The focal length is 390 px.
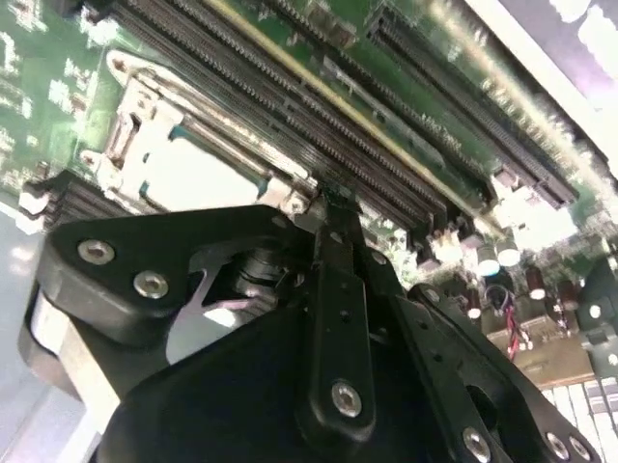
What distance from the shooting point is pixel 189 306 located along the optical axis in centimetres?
9.2

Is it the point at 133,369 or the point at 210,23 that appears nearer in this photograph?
the point at 133,369

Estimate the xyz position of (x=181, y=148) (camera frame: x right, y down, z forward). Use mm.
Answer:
(-48, -31, 146)

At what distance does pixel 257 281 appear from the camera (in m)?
0.115

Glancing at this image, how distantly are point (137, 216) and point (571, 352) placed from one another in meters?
0.178

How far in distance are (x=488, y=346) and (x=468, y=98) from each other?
2.75 inches

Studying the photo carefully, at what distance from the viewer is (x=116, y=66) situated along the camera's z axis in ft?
0.439

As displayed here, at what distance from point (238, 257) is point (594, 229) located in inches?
5.26

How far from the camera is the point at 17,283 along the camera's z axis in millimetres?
188

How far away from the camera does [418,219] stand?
0.155 metres

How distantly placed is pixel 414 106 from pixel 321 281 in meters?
0.070

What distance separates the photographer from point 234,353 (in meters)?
0.069

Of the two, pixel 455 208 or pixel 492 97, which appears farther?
pixel 455 208

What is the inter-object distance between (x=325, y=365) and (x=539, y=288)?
13.0 cm

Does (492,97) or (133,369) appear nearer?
(133,369)

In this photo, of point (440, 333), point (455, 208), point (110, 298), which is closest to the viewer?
point (110, 298)

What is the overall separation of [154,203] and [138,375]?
4.77 inches

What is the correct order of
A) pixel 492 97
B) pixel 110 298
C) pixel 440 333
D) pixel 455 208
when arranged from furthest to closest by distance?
pixel 455 208
pixel 492 97
pixel 440 333
pixel 110 298

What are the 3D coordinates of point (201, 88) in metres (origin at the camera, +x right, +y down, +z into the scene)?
(-0.037, -0.049, 0.133)

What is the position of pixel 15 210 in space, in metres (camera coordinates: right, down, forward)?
(-0.155, -0.010, 0.202)

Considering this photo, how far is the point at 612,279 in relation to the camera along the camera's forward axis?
0.490 ft

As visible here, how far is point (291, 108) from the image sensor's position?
13.2cm

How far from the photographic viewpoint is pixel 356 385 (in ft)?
0.215
